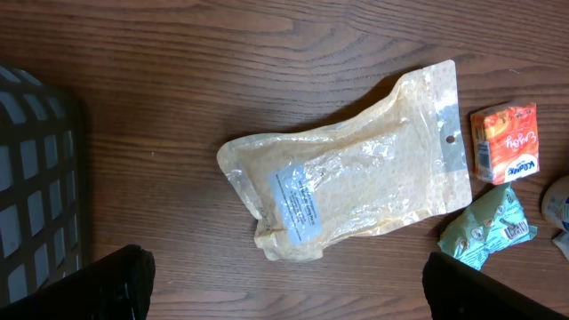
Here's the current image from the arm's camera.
Input: If the gripper sweeps from the far right of the camera view to the far left, does it pass the teal packet near [491, 227] after or before passing its current position?
A) before B) after
Output: A
Input: Which side of the small orange packet near [504, 124] is its far side from the gripper, left or right, as the camera sees it?
A) left B) right
Output: B
Input: If I nudge the teal packet near [491, 227] horizontally to decrease its separation from the gripper, does it move right or left?
A) left B) right
Output: A
